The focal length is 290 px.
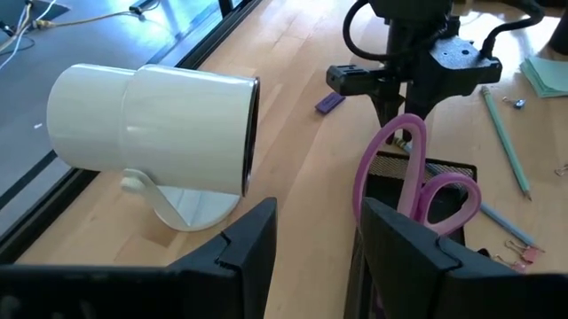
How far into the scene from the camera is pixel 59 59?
2.037m

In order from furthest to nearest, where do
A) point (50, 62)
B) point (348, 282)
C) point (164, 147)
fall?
point (50, 62), point (348, 282), point (164, 147)

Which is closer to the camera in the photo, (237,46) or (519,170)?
(519,170)

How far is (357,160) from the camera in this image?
1.160ft

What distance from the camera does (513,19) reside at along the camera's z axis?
522 millimetres

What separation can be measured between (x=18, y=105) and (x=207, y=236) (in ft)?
7.158

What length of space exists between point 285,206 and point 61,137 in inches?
8.29

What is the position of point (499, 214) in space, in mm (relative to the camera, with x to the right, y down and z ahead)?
(221, 55, 296)

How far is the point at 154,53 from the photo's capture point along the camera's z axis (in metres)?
2.021

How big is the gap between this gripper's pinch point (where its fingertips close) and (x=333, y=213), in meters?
0.211

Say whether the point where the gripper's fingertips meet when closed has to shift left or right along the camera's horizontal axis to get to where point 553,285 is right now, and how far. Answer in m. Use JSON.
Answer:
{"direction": "right", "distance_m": 0.022}

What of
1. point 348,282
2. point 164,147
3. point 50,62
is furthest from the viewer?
point 50,62

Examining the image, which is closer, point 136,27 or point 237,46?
point 237,46

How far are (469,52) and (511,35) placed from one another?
35.3 centimetres

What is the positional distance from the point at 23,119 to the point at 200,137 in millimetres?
2110

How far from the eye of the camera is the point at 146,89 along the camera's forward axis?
0.701ft

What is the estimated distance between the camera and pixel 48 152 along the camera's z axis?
152.2 cm

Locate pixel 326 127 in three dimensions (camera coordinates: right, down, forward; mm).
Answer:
(54, -48, 391)

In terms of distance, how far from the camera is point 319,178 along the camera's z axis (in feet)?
1.120

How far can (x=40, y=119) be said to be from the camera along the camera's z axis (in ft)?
5.511

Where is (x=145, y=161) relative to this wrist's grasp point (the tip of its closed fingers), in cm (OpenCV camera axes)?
(-11.7, -2.0, 10.9)

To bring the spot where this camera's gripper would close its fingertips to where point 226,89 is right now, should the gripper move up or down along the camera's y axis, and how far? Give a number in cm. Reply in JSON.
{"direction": "up", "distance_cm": 7.6}

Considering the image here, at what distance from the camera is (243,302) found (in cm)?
6.1

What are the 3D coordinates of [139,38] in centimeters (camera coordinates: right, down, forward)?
(-111.0, -93.9, 215.7)

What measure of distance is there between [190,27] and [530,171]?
2406 mm

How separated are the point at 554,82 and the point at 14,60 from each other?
9.584ft
